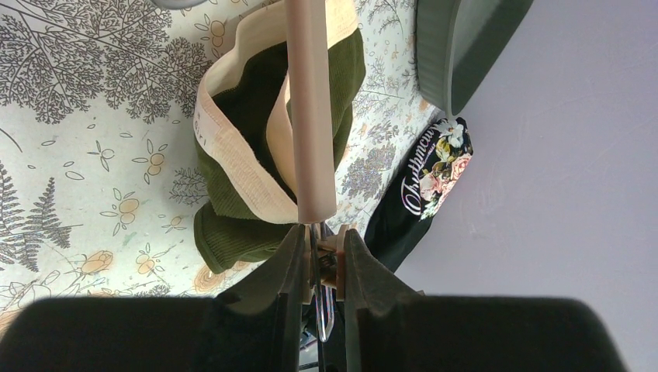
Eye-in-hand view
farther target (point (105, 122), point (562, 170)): point (562, 170)
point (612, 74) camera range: 582 mm
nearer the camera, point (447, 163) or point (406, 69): point (406, 69)
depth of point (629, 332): 600 mm
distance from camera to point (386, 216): 619 mm
